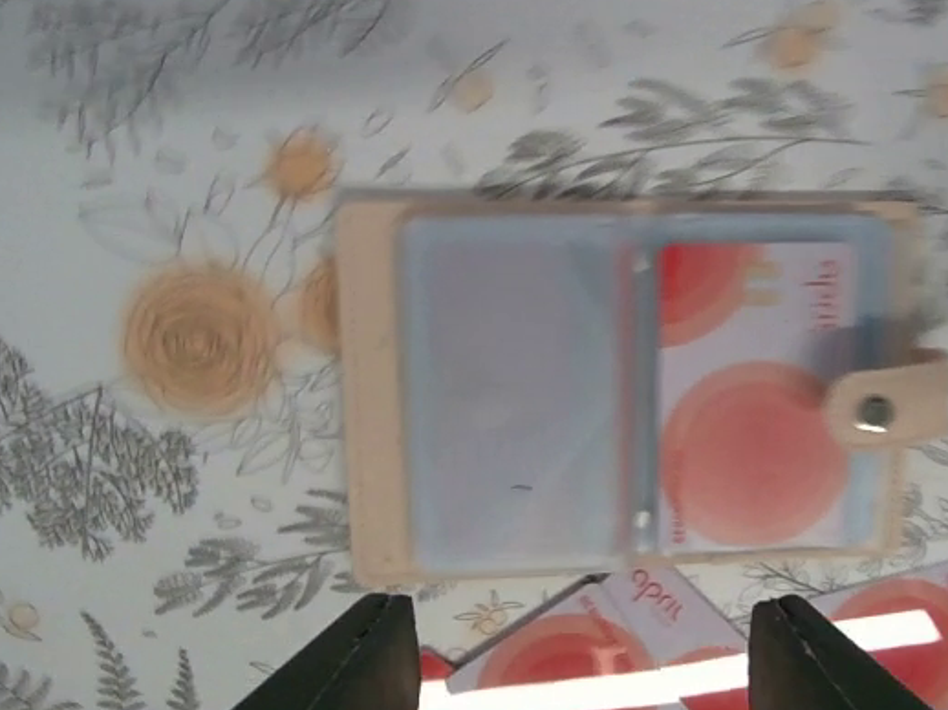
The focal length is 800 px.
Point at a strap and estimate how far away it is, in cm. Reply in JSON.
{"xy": [890, 403], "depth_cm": 20.7}
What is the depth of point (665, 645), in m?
0.235
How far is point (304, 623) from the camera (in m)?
0.223
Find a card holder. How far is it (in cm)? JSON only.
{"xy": [646, 390], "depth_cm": 22.4}
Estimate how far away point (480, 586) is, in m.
0.228
